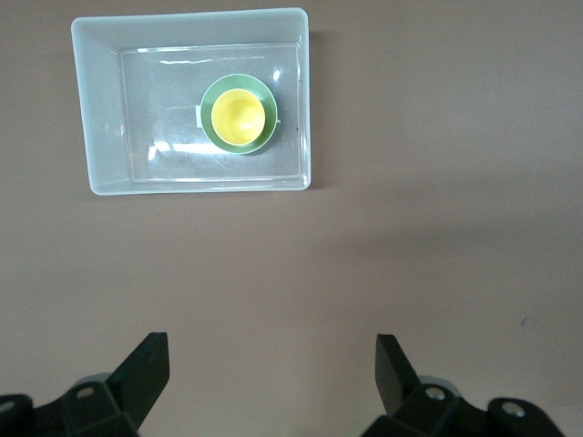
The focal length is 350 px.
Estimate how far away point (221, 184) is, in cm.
57.3
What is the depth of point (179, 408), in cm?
68.0
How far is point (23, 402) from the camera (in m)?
0.099
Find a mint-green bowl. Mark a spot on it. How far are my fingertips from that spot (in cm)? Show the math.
Where the fingertips would meet: at (272, 355), depth ≈ 16.4 cm
Mint-green bowl: at (248, 82), depth ≈ 54.3 cm
Ahead = object depth - fingertip depth = 54.3 - 16.4 = 37.9 cm
Right of the fingertips ≈ -6.1 cm
Down from the fingertips ≈ -27.8 cm
Distance = √(ahead² + right² + down²) = √(37.9² + (-6.1)² + (-27.8)²) = 47.4 cm
